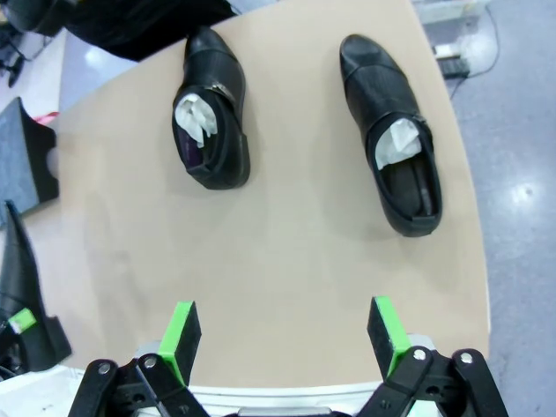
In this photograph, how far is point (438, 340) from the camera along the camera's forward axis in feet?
1.213

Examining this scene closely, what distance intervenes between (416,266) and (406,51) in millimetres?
294

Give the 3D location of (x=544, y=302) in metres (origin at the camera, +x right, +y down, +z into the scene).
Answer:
(1.154, 0.401, 0.998)

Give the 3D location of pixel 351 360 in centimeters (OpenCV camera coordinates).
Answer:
(10.2, 21.0, 40.5)

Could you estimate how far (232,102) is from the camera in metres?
0.397

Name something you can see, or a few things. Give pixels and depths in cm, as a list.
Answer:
- loose shoe (213, 112): 37.9 cm

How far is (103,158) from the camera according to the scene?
0.545 m

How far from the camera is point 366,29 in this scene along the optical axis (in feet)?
1.325

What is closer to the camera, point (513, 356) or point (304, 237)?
point (304, 237)

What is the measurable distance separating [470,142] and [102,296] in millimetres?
1355

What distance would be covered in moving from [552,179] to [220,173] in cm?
139.7

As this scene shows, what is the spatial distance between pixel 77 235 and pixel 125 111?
0.269 m

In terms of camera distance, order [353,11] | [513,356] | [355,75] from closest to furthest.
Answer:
[355,75] < [353,11] < [513,356]

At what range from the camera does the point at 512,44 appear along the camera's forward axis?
1.053 m

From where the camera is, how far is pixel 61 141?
59.2cm

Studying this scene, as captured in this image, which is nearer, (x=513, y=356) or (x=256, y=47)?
(x=256, y=47)

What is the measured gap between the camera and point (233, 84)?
0.416m

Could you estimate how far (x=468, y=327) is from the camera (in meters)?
0.358
